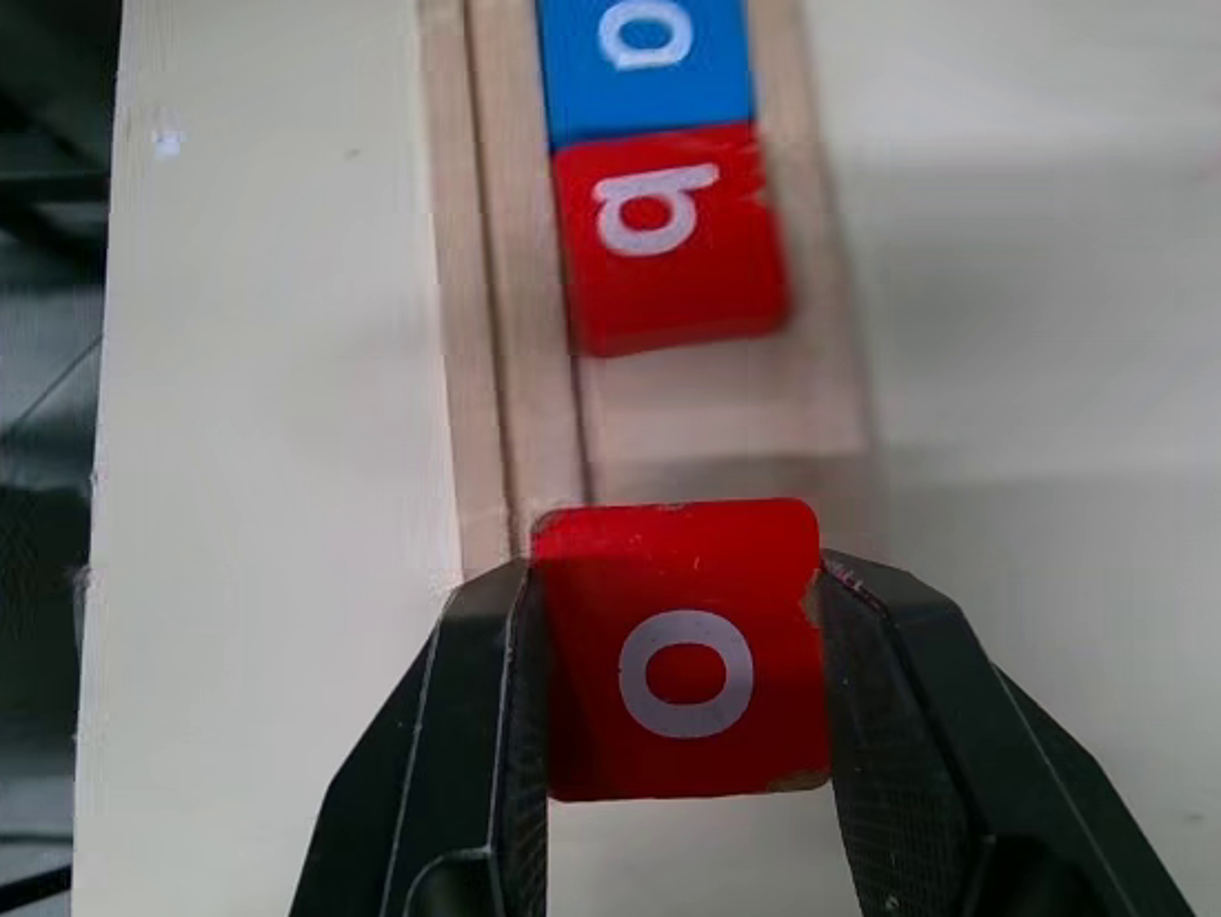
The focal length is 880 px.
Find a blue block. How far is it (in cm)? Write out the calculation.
Pixel: (633, 67)
Edges: (545, 74), (746, 57)
Span in pixels = sqrt((746 - 545)^2 + (74 - 57)^2) = 202 px
True span: about 3.2 cm
Distance = focal length * true span / span in pixels = 880 * 3.2 / 202 = 13.9 cm
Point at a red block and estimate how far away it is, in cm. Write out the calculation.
Pixel: (667, 220)
Edges: (656, 136), (685, 343)
Span in pixels = sqrt((685 - 656)^2 + (343 - 136)^2) = 209 px
True span: about 3.2 cm
Distance = focal length * true span / span in pixels = 880 * 3.2 / 209 = 13.5 cm
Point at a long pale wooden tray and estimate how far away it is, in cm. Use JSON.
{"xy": [762, 416], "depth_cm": 13.3}
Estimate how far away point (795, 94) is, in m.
0.14
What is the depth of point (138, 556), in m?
0.13
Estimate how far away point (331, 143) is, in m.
0.14
